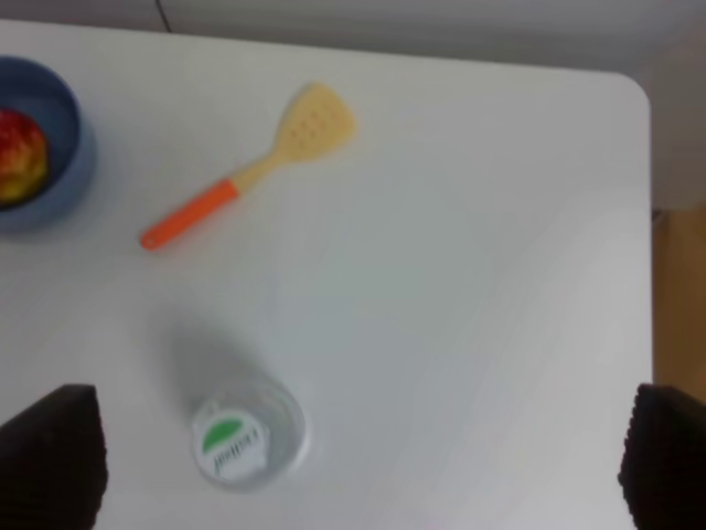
L/R of the ball at (22, 155) w.r.t. gripper: left
forward gap from the gripper tips along the tool axis to the ball at (22, 155) (millimetres): 349
